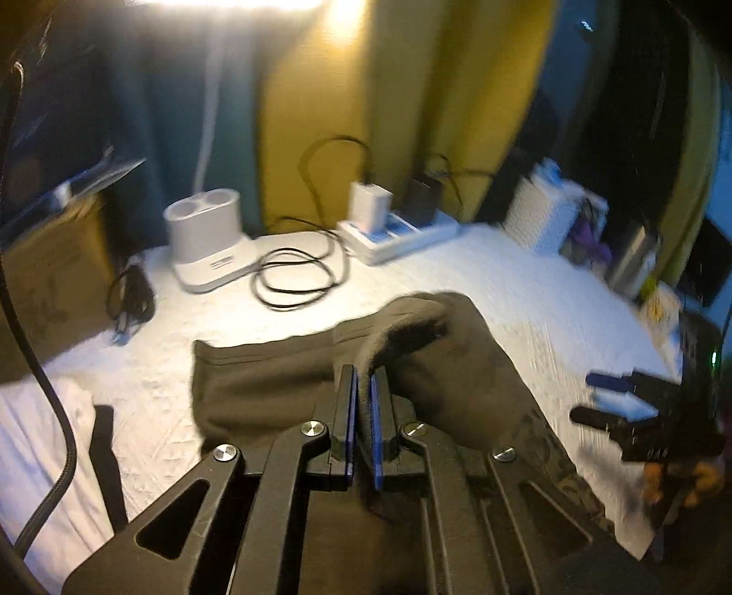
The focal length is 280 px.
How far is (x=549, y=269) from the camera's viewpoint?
41.4 centimetres

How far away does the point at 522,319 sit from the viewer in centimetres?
31.4

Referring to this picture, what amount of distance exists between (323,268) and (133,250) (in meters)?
0.256

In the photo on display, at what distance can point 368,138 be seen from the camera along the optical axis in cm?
29.6

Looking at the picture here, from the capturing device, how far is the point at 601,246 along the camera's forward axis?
457 mm

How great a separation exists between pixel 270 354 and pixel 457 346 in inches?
6.26

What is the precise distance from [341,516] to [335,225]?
350 mm

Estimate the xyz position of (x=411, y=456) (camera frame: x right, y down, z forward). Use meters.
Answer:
(0.014, 0.045, 0.071)

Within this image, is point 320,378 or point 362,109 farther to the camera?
point 362,109

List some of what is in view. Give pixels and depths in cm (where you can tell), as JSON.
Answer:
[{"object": "white textured cloth", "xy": [526, 293], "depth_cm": 35.5}, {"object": "cardboard box", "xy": [51, 284]}, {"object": "dark brown small garment", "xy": [256, 385], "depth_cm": 19.3}, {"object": "black strap", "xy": [108, 462]}]

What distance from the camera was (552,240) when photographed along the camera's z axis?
1.413ft

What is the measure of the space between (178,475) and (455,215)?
1.664ft

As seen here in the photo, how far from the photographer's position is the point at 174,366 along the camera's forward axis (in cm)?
19.8

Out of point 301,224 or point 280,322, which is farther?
point 301,224

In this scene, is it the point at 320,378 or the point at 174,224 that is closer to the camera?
the point at 320,378

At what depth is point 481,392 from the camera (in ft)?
0.679

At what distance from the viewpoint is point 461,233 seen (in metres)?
0.451

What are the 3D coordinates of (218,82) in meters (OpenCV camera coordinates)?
(-0.143, -0.214, 0.181)
